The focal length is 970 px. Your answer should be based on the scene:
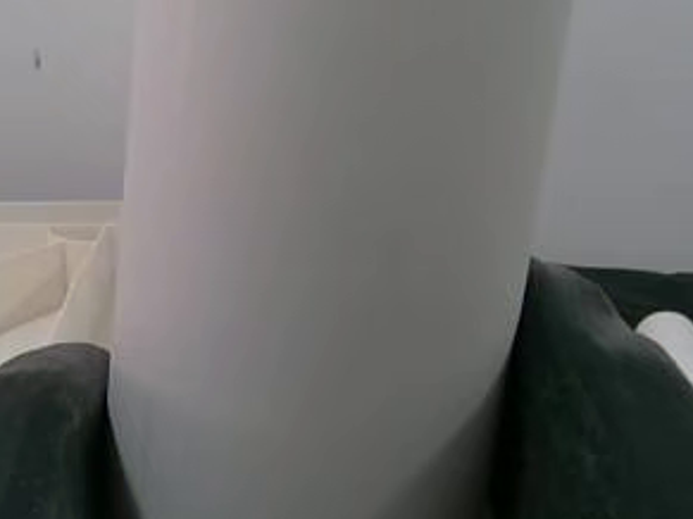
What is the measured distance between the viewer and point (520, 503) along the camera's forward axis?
79mm

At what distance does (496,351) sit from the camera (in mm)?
79

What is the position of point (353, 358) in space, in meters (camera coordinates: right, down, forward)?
(0.000, 0.007, 0.072)

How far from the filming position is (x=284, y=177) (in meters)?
0.07

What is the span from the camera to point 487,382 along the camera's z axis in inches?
3.11

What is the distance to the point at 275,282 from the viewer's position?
0.07 metres

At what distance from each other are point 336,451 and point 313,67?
0.093 ft

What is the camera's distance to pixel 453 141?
0.07 meters

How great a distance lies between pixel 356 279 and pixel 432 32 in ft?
0.06

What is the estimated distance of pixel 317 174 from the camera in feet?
0.23

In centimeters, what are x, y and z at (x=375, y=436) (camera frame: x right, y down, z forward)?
(0.2, 1.3, 7.4)

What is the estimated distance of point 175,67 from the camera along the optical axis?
72mm

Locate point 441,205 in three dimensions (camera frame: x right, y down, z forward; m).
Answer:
(0.007, -0.004, 0.071)

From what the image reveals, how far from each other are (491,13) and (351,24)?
0.01 m

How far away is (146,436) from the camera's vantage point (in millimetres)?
76
